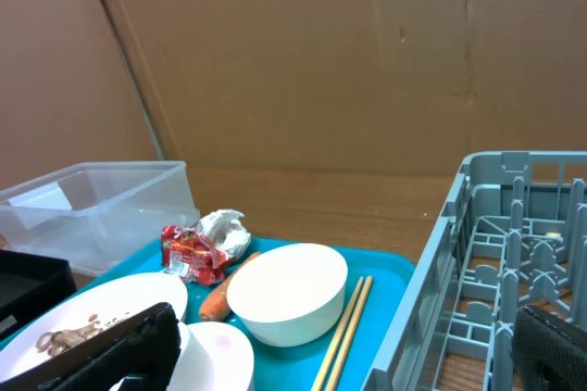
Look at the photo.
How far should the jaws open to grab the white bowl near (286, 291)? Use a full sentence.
Width-wise, the white bowl near (286, 291) comes in at 11 centimetres.
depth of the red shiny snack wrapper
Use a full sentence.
Measured from the camera, the red shiny snack wrapper is 46 centimetres away.
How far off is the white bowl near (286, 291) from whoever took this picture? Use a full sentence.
Judging by eye, the white bowl near (286, 291) is 34 centimetres from the camera.
